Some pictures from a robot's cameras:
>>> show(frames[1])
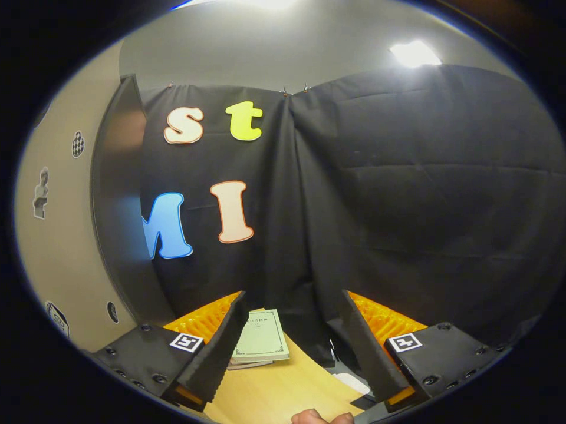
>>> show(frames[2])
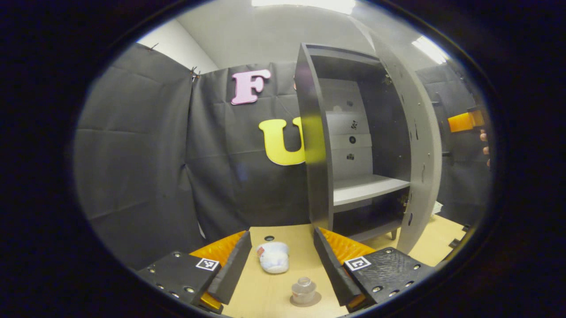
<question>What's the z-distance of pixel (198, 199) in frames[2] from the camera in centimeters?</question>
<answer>Approximately 76.1cm.</answer>
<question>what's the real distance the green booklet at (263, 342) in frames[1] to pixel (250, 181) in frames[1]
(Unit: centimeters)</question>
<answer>About 70.9cm apart.</answer>
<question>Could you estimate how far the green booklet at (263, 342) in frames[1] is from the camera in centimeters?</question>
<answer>It's 43.6cm away.</answer>
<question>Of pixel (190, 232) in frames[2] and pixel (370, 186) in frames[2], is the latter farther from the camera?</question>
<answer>No.</answer>
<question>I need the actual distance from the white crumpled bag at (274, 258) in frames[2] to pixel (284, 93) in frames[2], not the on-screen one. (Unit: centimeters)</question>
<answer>The distance is about 103.0cm.</answer>
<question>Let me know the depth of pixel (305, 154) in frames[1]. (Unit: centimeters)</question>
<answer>The camera is 87.4cm from pixel (305, 154) in frames[1].</answer>
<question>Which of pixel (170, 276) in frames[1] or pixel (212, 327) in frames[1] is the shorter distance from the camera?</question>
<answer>Should be pixel (212, 327) in frames[1].</answer>
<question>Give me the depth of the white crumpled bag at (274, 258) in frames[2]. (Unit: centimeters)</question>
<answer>Its depth is about 41.7cm.</answer>
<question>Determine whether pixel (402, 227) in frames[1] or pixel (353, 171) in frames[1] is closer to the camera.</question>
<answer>Pixel (402, 227) in frames[1] is the nearer one.</answer>
